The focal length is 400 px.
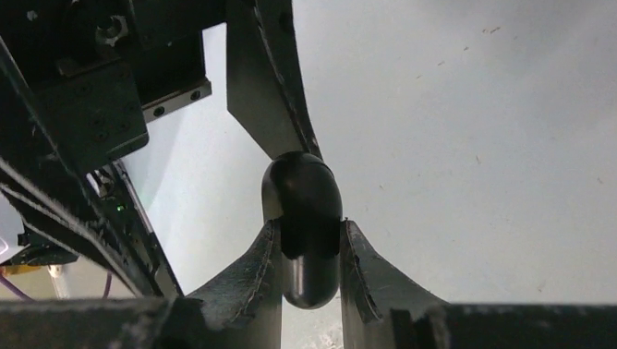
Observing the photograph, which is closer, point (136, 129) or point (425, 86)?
point (136, 129)

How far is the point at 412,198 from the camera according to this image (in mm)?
241

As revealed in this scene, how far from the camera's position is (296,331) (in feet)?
1.092

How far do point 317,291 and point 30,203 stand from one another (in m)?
0.101

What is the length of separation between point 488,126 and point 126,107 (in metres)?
0.174

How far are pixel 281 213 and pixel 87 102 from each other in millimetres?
87

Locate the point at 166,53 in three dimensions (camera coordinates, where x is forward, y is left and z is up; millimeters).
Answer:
(183, 65, 55)

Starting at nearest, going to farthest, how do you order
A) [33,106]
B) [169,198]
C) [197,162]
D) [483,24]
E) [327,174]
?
[33,106] < [327,174] < [483,24] < [197,162] < [169,198]

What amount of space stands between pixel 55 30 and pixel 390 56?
0.173 meters

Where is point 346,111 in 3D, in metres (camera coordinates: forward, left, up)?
(0.271, -0.026, 0.043)

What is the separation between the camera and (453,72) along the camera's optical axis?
21.6cm

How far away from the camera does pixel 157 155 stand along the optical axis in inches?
18.99

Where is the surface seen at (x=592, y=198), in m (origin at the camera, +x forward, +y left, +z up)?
(0.176, -0.129, -0.011)

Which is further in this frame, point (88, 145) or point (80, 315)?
point (88, 145)

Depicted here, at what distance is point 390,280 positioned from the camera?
87 millimetres

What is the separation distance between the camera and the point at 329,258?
0.146 m

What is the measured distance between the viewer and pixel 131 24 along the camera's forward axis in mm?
151

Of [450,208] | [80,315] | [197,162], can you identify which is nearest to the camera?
[80,315]

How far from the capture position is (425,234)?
238 millimetres

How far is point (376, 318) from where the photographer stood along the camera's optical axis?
0.220 feet

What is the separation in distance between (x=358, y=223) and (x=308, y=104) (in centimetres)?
9.5

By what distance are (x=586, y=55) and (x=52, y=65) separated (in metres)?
0.218

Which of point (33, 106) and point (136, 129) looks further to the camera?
point (136, 129)
